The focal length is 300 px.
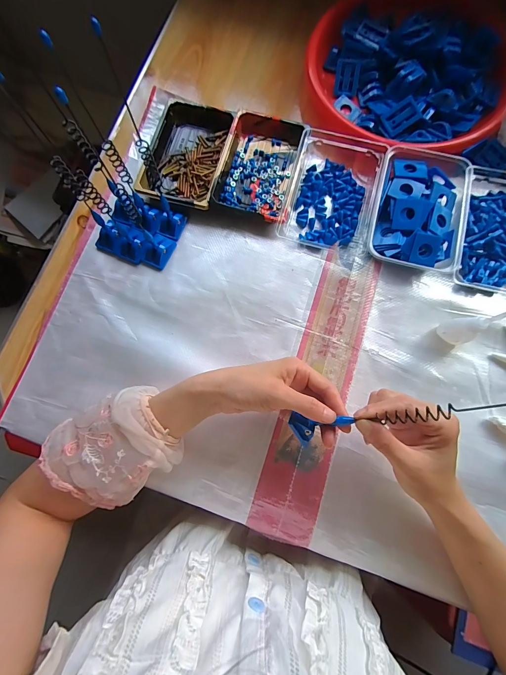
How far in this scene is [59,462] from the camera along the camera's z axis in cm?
29.0

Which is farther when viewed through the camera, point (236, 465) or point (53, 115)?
point (53, 115)

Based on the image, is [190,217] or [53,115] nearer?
[190,217]

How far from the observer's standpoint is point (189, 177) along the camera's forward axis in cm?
43.6

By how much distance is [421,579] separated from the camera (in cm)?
33.0

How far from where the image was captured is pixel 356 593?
332 millimetres

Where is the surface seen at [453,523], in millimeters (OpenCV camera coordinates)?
(187, 174, 279)

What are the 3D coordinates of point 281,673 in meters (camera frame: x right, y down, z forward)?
(0.021, 0.242, 0.214)

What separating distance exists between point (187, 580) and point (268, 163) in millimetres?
521

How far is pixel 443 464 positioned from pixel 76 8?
1.65 m

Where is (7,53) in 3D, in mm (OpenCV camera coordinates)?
(-754, -872, 916)

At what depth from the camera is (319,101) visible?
43.6cm

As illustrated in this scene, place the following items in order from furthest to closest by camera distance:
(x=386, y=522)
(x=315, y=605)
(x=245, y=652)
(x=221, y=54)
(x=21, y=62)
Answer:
1. (x=21, y=62)
2. (x=221, y=54)
3. (x=386, y=522)
4. (x=315, y=605)
5. (x=245, y=652)

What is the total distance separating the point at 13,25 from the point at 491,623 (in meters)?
1.68

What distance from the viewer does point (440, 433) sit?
26.0cm

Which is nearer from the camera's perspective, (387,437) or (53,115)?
(387,437)

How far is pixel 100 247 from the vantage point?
415 millimetres

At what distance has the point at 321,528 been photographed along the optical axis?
337mm

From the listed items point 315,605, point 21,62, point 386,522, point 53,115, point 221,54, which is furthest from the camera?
point 53,115

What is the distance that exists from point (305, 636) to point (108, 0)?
1.77 metres

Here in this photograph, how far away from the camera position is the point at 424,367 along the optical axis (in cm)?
37.4

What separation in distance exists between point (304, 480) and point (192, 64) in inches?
25.68

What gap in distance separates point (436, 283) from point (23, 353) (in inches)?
21.93
